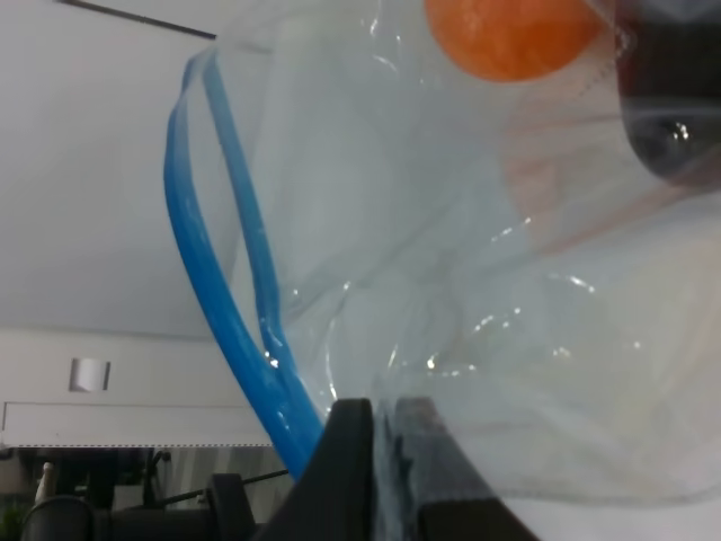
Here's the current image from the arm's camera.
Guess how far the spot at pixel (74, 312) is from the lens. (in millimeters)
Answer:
~1004 mm
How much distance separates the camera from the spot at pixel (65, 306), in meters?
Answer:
~0.993 m
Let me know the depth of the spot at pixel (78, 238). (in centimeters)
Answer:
~93.8 cm
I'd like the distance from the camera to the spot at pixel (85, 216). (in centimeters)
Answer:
~92.4 cm
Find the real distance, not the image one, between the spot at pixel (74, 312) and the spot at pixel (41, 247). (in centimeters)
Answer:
~11.9 cm
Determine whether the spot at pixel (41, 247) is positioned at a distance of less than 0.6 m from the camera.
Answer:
no
